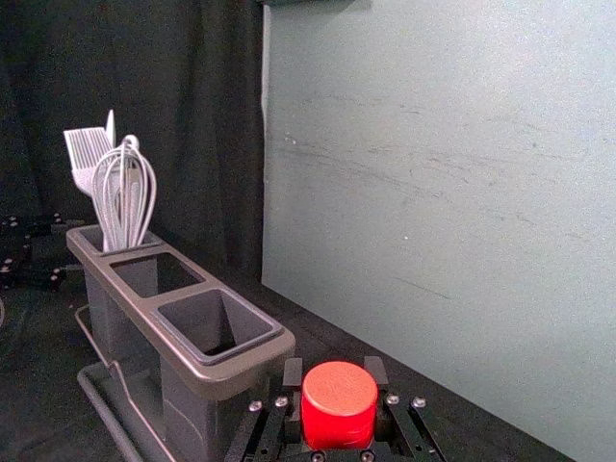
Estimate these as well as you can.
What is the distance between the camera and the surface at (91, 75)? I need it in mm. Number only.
753
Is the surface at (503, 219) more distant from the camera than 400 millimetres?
yes
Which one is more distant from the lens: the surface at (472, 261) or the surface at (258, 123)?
surface at (258, 123)
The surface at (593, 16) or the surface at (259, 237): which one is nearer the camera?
surface at (593, 16)
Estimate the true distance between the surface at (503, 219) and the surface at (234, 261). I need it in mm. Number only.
670
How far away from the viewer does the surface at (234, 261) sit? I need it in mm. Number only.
1030
